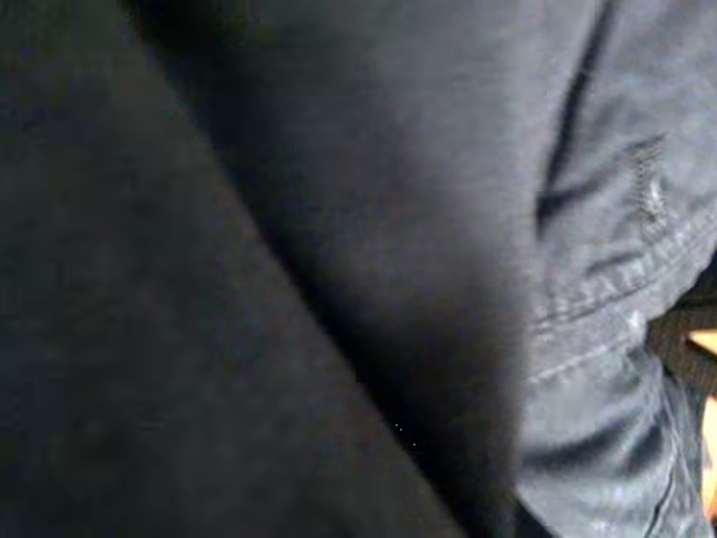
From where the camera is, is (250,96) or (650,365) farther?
(650,365)

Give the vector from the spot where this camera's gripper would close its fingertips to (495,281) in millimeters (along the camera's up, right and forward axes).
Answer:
(31, 19, 3)

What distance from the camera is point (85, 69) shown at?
0.217 ft

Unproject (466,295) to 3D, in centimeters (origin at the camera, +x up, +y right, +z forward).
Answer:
(-0.5, 2.2, 9.5)

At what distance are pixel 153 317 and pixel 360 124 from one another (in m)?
0.05

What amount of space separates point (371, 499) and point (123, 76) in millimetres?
65

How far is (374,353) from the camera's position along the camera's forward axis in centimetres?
8.9

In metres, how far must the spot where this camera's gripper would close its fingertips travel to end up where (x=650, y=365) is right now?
0.11

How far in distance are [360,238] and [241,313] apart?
1.07 inches

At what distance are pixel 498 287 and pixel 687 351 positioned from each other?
10.3 cm

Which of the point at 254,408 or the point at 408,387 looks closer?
the point at 254,408

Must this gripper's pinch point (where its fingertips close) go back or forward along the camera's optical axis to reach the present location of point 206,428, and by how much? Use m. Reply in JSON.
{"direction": "back", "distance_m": 0.033}

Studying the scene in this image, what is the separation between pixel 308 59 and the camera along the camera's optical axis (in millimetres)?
83

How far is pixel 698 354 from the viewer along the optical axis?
0.15 meters

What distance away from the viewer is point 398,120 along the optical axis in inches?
3.54

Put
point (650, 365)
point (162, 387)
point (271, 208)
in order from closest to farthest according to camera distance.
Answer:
point (162, 387)
point (271, 208)
point (650, 365)

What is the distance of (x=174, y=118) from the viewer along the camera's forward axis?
0.236 feet

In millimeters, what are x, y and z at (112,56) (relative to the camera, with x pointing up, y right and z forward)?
(28, -32, 68)

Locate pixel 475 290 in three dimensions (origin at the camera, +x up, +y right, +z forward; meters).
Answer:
(-0.004, 0.024, 0.096)

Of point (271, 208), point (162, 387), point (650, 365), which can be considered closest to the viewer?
point (162, 387)

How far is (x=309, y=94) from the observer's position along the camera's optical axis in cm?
8.4

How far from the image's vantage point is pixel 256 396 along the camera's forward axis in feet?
0.22

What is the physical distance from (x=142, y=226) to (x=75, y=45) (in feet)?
0.08

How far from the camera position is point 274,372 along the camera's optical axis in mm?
69

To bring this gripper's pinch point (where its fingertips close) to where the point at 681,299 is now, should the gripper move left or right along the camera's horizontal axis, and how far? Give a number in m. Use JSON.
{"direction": "right", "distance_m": 0.103}

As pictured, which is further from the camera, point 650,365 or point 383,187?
point 650,365
